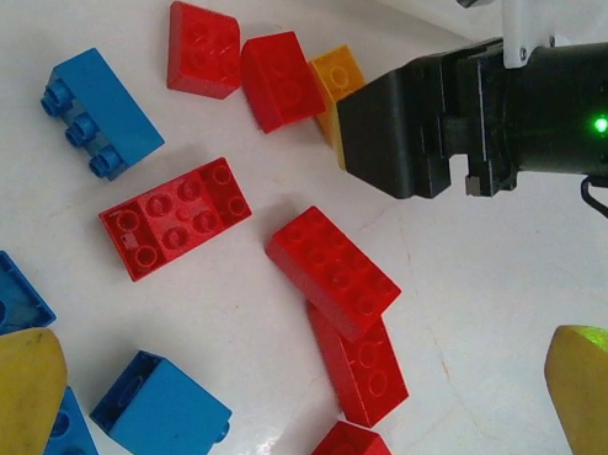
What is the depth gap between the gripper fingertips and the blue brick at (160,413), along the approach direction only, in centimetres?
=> 5
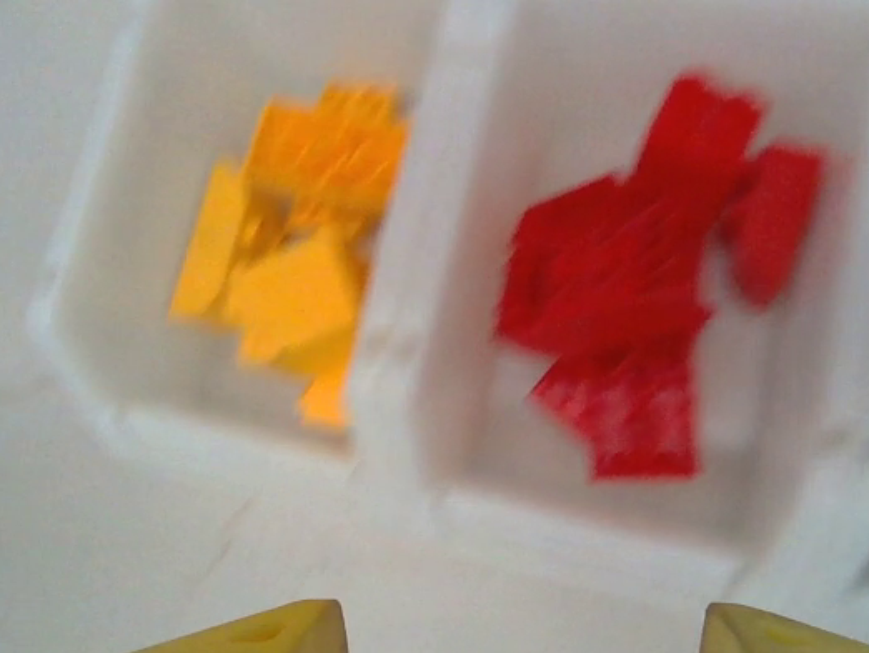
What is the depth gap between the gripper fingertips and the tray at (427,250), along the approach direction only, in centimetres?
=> 11
